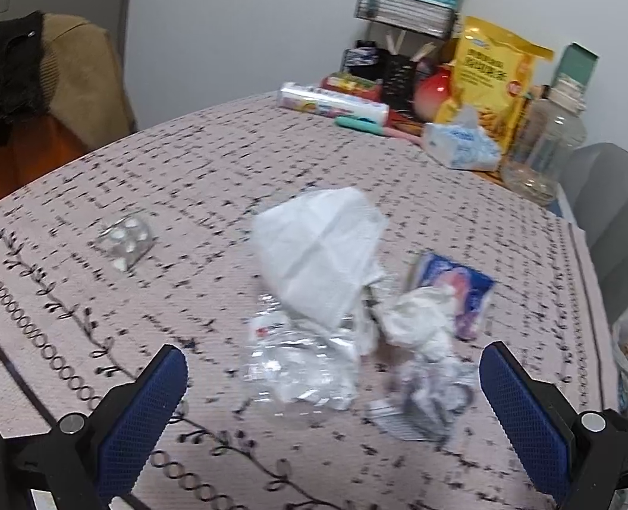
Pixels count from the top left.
**How far is the desk at (451, 506) from me, looking through this camera?**
About 17.7 cm.

**What's the range from the camera to the white tissue at (320, 251)?**
About 21.4 cm.

**Guess how far point (351, 469) is from the lens.**
About 19.3 cm.

**Report the depth value at the crumpled printed paper at (421, 399).**
About 18.9 cm.

**How far away does point (625, 192) sit from the point where this was shot?**
About 69.1 cm.

